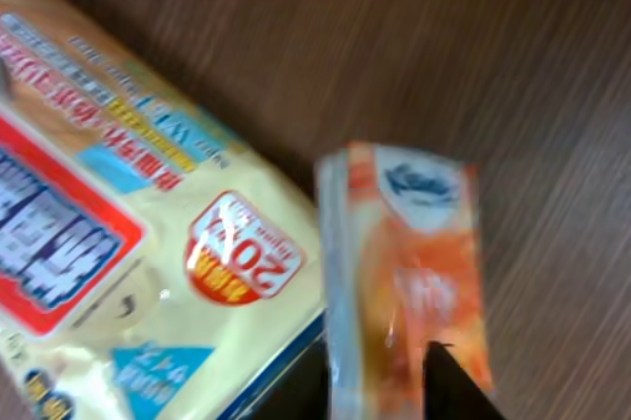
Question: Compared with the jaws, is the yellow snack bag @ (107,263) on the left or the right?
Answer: Left

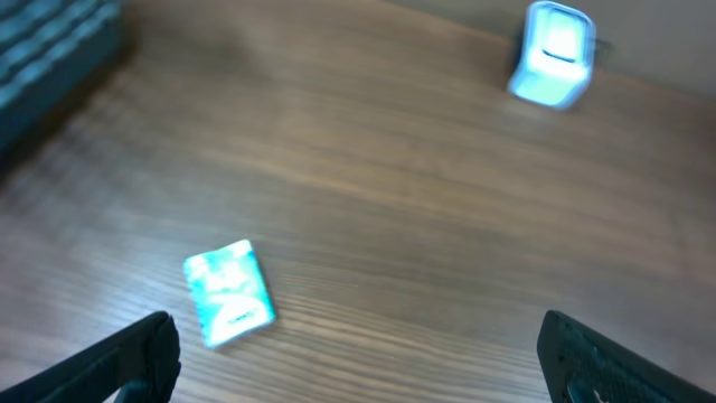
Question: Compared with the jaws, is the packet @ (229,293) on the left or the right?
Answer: Left

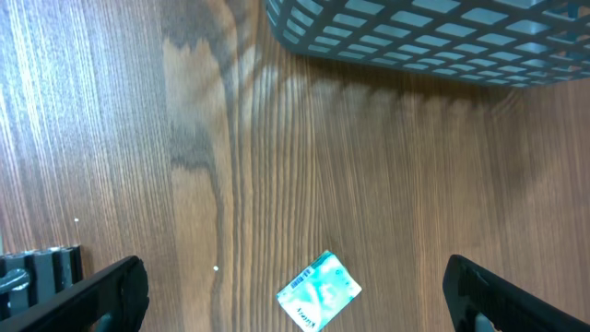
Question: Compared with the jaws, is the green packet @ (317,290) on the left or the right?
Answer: Right

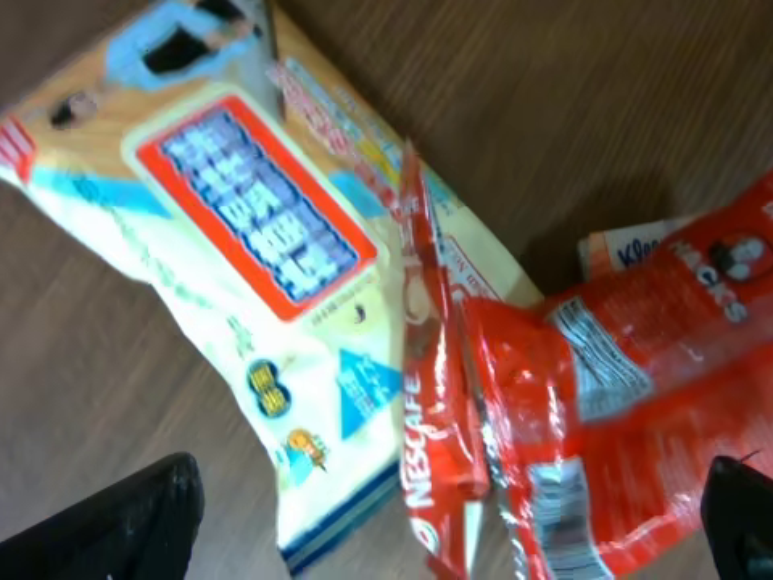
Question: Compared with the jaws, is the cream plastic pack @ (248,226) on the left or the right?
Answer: Left

